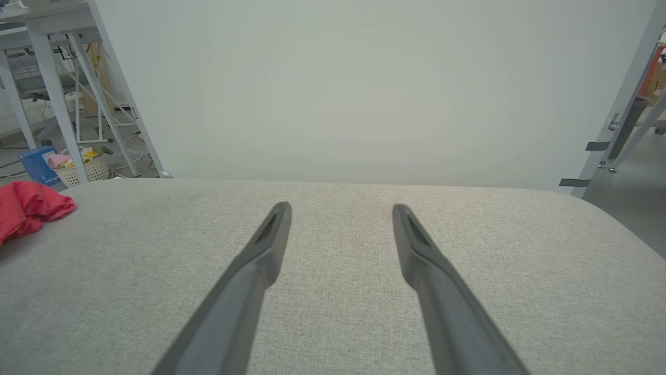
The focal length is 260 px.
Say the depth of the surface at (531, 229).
34.5 cm

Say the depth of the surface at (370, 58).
54.4 cm

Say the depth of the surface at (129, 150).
183.6 cm

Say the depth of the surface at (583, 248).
31.3 cm

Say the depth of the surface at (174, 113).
72.5 cm

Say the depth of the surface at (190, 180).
53.5 cm

